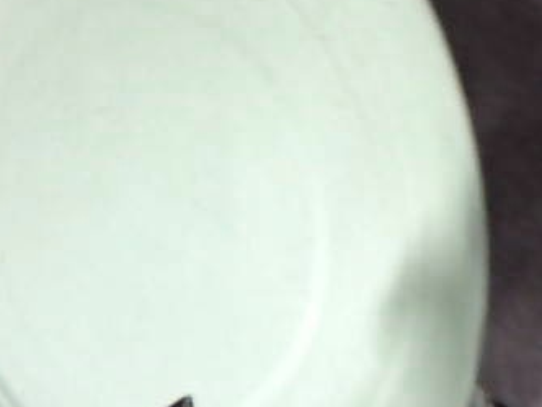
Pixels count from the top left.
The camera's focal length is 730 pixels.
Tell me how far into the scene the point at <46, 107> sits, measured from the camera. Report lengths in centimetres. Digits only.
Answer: 20.7
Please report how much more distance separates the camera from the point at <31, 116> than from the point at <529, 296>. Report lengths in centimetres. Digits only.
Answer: 6.5
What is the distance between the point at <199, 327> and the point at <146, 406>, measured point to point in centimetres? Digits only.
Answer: 3.1
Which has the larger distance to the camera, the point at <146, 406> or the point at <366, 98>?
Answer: point at <146, 406>
